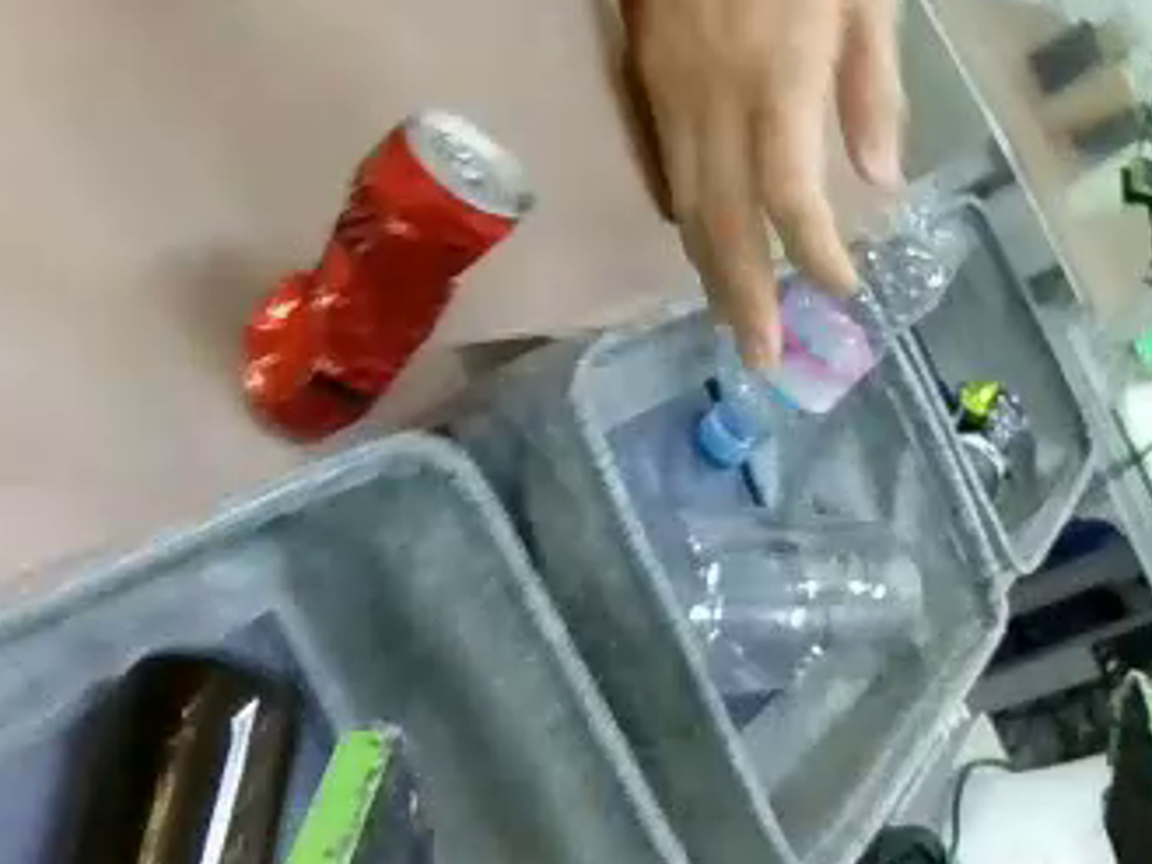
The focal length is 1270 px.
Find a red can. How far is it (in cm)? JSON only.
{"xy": [442, 190], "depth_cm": 38.9}
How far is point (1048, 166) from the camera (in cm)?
186.2
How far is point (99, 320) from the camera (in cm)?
42.1
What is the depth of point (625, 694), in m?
0.443
